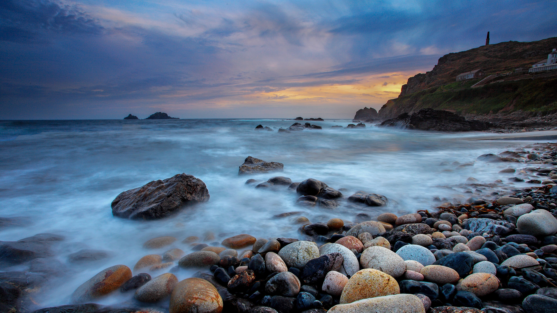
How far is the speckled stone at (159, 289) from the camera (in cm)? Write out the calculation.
Opposite edges: (136, 299), (177, 278)
Real size ~ 41.4 cm
Apparent size = sqrt((177 - 136)**2 + (299 - 278)**2) = 46 px
Focal length ~ 230 px
Distance from the camera = focal length * real size / apparent size = 230 * 41.4 / 46 = 207.0 cm
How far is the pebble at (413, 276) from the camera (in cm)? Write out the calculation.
Opposite edges: (403, 274), (423, 277)
Real size ~ 17.9 cm
Apparent size = sqrt((423 - 403)**2 + (277 - 274)**2) = 20 px
Distance from the camera = focal length * real size / apparent size = 230 * 17.9 / 20 = 205.8 cm
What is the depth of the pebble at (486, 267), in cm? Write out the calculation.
Opposite edges: (473, 266), (496, 268)
Real size ~ 19.9 cm
Apparent size = sqrt((496 - 473)**2 + (268 - 266)**2) = 23 px
Distance from the camera = focal length * real size / apparent size = 230 * 19.9 / 23 = 199.0 cm
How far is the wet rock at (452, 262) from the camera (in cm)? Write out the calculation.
Opposite edges: (438, 259), (469, 274)
Real size ~ 31.3 cm
Apparent size = sqrt((469 - 438)**2 + (274 - 259)**2) = 34 px
Distance from the camera = focal length * real size / apparent size = 230 * 31.3 / 34 = 211.7 cm
